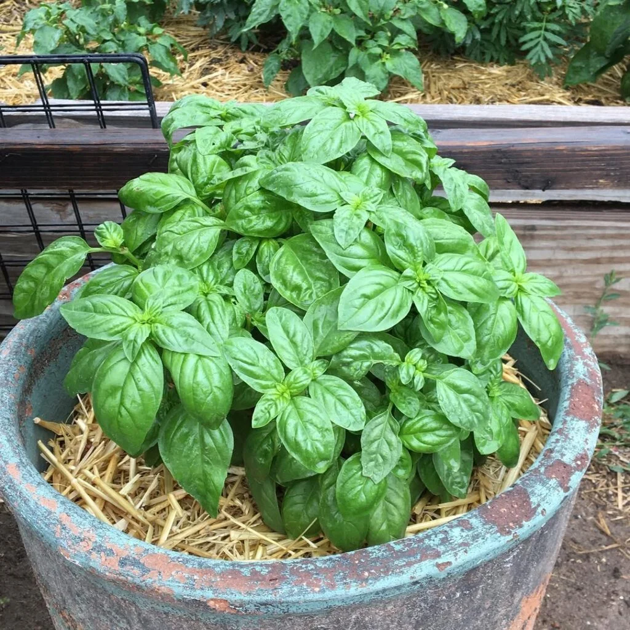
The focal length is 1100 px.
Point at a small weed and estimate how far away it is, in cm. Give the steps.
Pixel: (599, 309)
Endpoints: (600, 366), (613, 269)
Size in the image = √((613 − 600)² + (366 − 269)²) = 98 px
Real size ≈ 11.3 cm
Depth = focal length × real size / size in the image = 1100 × 11.3 / 98 = 126.8 cm
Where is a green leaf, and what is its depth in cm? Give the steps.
Pixel: (128, 395)
Endpoints: (121, 447), (142, 344)
Size in the image = √((142 − 121)² + (447 − 344)²) = 105 px
Real size ≈ 6.6 cm
Depth = focal length × real size / size in the image = 1100 × 6.6 / 105 = 69.1 cm
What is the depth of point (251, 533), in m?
0.79
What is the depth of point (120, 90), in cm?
128.1
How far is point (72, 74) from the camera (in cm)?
126.3
